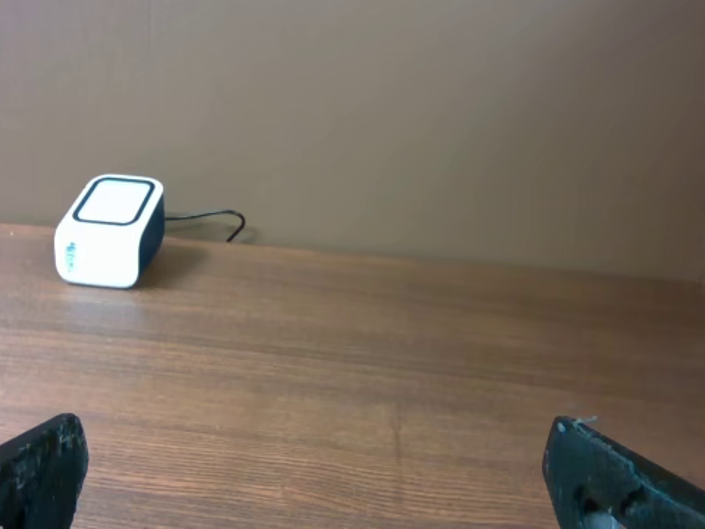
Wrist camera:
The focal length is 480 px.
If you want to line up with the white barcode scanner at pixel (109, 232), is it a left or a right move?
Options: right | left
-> left
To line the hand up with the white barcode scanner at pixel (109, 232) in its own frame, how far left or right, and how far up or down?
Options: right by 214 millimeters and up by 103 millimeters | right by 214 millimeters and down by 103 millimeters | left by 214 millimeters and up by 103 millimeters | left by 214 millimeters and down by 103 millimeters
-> left by 214 millimeters and down by 103 millimeters
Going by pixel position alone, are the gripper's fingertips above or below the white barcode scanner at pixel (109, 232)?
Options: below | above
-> below
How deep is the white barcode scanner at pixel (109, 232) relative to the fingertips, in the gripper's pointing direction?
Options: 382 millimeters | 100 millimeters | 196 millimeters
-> 382 millimeters
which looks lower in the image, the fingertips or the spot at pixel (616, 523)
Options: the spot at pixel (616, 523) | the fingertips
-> the spot at pixel (616, 523)
